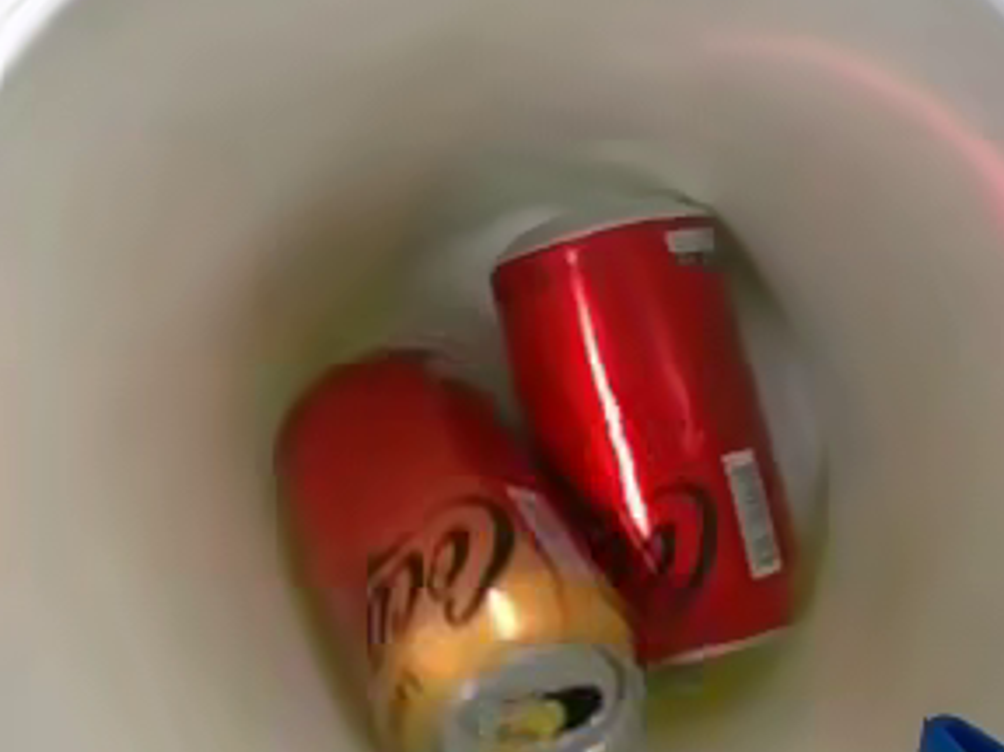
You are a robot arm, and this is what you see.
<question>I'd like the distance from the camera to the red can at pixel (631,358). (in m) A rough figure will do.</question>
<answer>0.36 m.</answer>
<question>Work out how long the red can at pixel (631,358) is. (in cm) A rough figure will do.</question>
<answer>Around 11 cm long.</answer>
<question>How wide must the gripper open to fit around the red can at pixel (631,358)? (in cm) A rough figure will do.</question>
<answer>Best guess: 6 cm.</answer>
